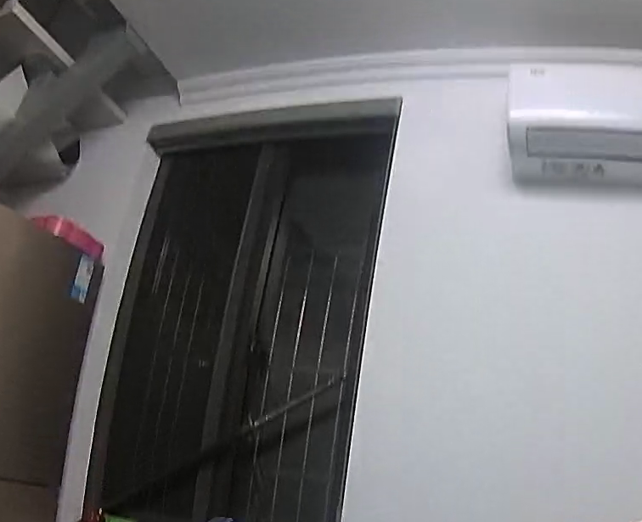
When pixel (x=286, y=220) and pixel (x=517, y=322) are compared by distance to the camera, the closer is pixel (x=517, y=322).
